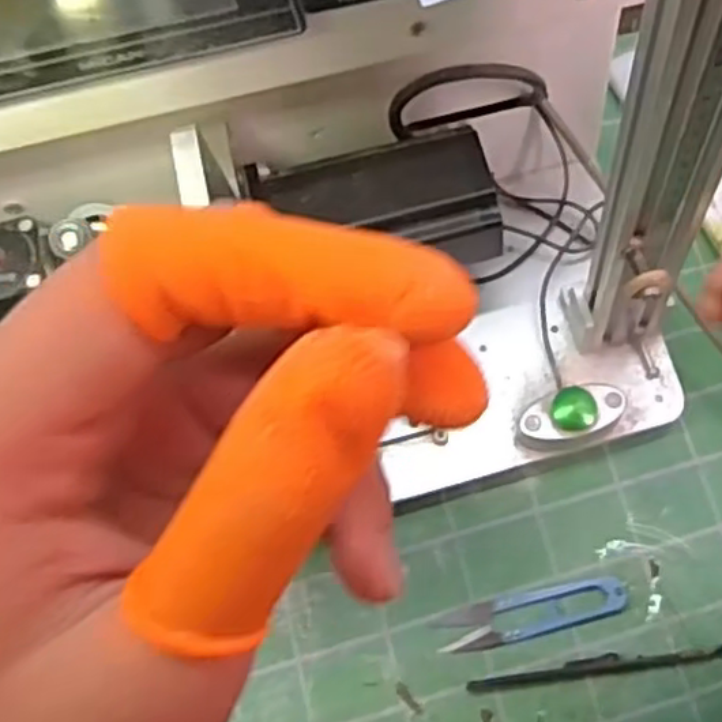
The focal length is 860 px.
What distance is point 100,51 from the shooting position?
1.054 feet

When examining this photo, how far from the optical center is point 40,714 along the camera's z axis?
144 millimetres

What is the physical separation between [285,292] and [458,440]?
1.144 ft

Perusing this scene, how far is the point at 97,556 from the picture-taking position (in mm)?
157

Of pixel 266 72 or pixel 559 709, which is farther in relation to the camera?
pixel 559 709

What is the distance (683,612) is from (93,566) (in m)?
0.38

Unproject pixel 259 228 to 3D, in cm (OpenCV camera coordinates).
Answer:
(-1.5, -2.0, 13.8)

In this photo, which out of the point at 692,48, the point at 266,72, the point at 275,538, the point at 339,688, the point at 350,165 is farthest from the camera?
the point at 339,688

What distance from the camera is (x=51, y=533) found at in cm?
15.1

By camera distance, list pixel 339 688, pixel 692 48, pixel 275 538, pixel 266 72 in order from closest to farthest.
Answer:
pixel 275 538 < pixel 692 48 < pixel 266 72 < pixel 339 688

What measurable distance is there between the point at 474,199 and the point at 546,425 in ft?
0.41

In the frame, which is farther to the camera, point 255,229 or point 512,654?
point 512,654

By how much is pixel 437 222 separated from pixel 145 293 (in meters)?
0.29

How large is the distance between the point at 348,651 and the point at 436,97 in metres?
0.30

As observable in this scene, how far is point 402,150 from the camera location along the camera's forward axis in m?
0.42

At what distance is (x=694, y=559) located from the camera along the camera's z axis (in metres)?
0.45

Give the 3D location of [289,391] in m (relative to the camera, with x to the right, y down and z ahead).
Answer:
(-0.010, 0.005, 0.130)

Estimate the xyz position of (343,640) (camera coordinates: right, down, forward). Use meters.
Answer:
(-0.007, 0.151, 0.478)

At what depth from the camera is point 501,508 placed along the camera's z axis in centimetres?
48.2

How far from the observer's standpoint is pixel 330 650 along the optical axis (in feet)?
1.56

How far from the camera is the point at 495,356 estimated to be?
495 mm

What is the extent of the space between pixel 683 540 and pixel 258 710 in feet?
0.80

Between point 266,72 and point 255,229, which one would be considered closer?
point 255,229
